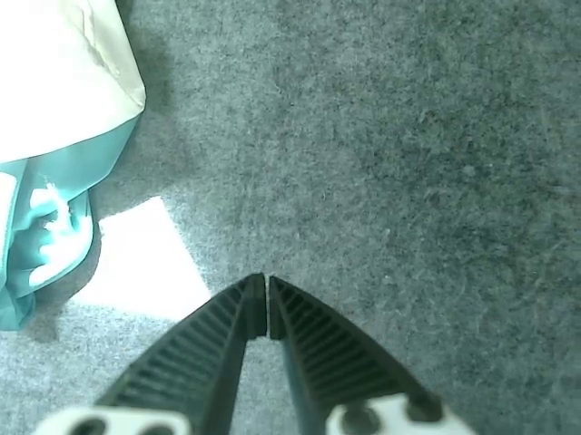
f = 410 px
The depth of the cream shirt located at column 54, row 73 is 18.3 centimetres.
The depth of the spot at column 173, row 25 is 24.8 centimetres.
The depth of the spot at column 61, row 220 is 24.0 centimetres.
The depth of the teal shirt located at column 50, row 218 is 23.8 centimetres.
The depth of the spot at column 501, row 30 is 23.9 centimetres.
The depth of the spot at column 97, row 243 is 25.9 centimetres.
